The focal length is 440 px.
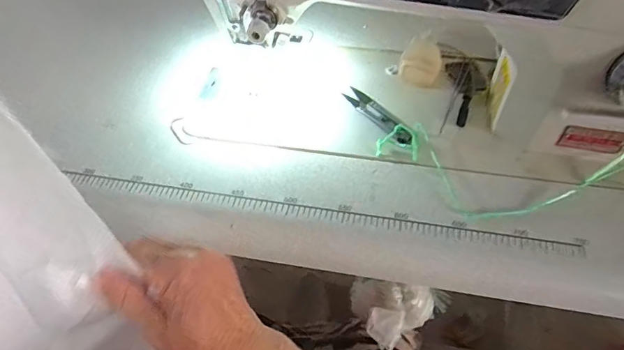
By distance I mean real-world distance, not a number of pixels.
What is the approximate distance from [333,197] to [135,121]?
22.8cm

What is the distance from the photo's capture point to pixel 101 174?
421mm

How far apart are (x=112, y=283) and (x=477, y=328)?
84.2cm

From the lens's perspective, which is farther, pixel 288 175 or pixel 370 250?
pixel 288 175

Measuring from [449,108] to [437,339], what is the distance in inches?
23.98

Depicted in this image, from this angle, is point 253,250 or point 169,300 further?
point 253,250

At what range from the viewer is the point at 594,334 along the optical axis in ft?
2.799

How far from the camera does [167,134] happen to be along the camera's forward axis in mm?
455

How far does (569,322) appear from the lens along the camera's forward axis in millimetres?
872

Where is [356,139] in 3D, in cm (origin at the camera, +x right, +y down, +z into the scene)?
(4.4, -3.5, 44.5)

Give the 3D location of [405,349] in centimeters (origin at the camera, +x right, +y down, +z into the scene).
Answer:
(11.6, 21.7, 55.0)

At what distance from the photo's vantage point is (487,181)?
0.408 meters

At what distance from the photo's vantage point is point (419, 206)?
0.391m

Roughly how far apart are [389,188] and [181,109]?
239 millimetres

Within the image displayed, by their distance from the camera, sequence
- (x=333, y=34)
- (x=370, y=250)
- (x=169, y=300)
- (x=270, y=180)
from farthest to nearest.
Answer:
(x=333, y=34)
(x=270, y=180)
(x=370, y=250)
(x=169, y=300)

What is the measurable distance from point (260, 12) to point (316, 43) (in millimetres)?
185

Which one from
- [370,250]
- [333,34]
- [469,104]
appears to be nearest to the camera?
[370,250]

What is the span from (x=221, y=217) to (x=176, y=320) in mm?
134

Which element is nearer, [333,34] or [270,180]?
[270,180]

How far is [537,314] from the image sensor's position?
0.901 metres

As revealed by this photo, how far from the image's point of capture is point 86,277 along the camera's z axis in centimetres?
27.0

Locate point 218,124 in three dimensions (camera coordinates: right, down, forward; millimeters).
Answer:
(-97, -53, 465)

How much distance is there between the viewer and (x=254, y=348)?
0.283m
